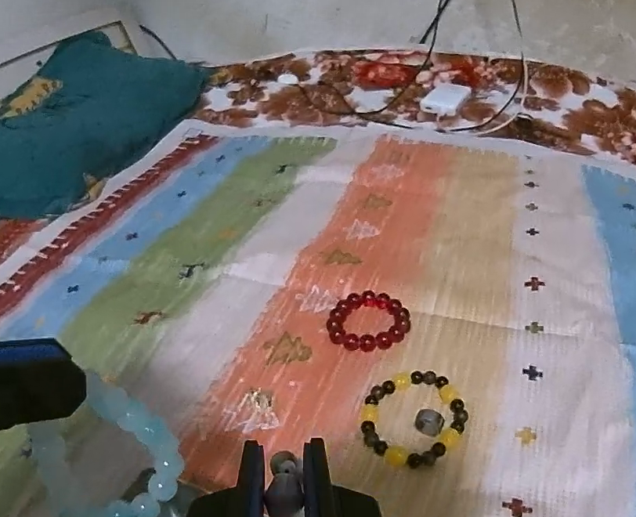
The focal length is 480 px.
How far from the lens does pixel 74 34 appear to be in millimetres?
1023

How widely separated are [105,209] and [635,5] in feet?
3.57

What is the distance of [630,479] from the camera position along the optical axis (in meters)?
0.24

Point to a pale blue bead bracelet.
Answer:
(111,457)

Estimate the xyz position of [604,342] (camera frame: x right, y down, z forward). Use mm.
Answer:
(242, 60, 350)

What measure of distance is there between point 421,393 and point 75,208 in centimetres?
58.3

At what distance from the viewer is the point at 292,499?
0.336 ft

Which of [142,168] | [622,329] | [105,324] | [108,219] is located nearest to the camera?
[622,329]

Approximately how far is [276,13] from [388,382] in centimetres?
103.9

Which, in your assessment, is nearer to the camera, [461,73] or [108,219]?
[108,219]

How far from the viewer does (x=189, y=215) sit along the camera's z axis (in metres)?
0.61

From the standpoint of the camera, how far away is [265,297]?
440mm

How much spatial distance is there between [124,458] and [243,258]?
0.25m

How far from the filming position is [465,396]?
0.33 m

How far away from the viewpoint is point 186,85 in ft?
3.24

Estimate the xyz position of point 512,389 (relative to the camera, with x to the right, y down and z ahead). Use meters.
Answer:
(0.144, 0.091, 0.323)

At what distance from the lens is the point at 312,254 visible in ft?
1.62

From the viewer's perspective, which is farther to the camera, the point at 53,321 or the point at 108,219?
the point at 108,219
